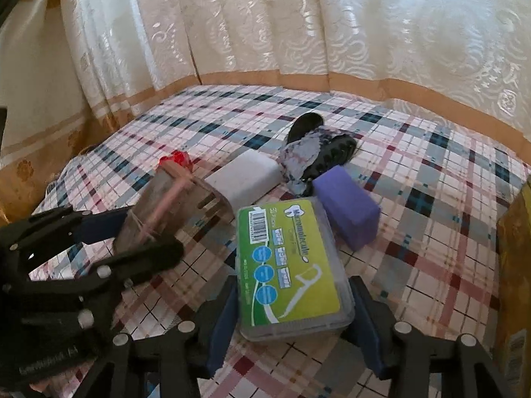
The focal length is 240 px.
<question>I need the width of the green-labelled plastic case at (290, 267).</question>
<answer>about 50 millimetres</answer>
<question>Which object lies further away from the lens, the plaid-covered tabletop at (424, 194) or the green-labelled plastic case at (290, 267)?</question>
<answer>the plaid-covered tabletop</answer>
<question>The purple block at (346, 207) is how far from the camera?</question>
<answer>about 120 millimetres</answer>
